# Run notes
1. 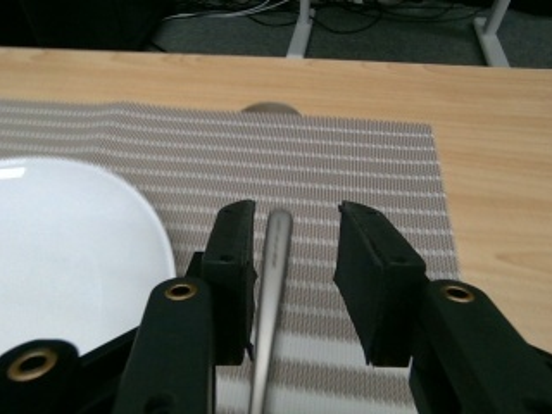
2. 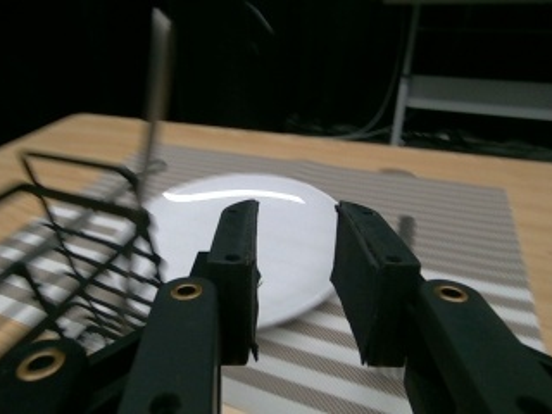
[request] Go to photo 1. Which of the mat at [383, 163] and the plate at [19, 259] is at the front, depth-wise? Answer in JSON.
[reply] {"estimate": "plate"}
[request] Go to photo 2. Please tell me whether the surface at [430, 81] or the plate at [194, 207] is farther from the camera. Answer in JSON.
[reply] {"estimate": "surface at [430, 81]"}
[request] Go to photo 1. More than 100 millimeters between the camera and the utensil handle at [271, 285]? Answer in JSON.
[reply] {"estimate": true}
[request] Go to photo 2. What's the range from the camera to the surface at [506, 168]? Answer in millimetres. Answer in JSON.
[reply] {"estimate_mm": 427}
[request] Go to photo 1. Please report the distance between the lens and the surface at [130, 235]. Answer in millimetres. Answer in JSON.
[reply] {"estimate_mm": 188}
